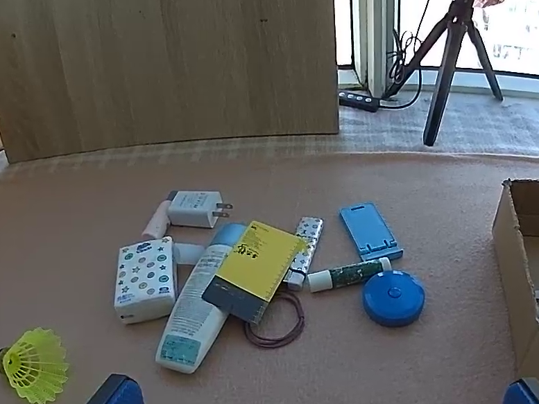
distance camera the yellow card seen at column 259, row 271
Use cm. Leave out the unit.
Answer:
35.1
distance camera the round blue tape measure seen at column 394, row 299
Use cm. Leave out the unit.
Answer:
33.2
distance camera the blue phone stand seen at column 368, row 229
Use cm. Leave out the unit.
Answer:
39.7
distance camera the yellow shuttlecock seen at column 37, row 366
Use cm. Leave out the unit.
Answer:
31.0
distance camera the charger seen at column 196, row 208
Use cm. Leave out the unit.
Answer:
40.8
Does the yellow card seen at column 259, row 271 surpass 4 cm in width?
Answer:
Yes
